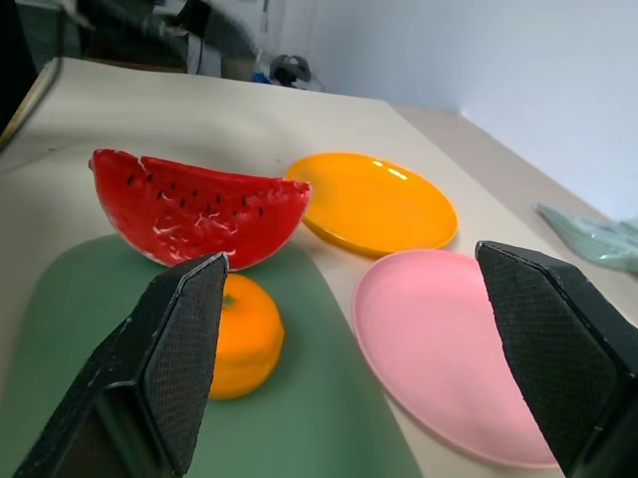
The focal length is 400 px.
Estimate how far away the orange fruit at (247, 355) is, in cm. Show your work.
Actual size ≈ 6.1 cm
Opposite edges: (242, 395), (257, 285)
Size in pixels = √((257 − 242)² + (395 − 285)²) = 111 px
Distance from the camera = focal length × actual size / size in pixels = 400 × 6.1 / 111 = 22.0 cm
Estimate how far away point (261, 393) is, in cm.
23.9
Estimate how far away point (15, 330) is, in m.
0.238
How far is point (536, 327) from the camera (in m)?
0.075
